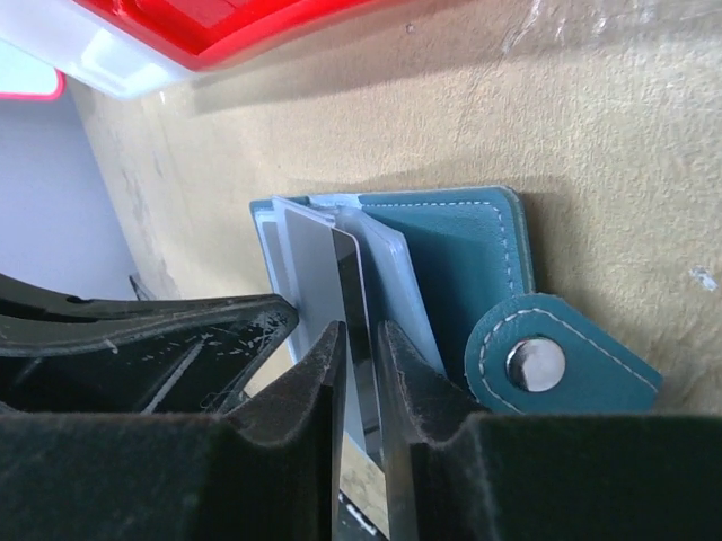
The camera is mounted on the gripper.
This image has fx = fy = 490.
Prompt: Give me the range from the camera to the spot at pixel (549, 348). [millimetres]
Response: 91mm

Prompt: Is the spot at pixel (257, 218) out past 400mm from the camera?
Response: no

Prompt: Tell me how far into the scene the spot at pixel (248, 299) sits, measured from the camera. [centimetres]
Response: 19.1cm

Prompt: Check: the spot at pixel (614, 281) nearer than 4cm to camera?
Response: no

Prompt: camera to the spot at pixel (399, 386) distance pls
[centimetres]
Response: 9.2cm

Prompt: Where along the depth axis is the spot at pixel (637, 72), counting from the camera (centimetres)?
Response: 7.6cm

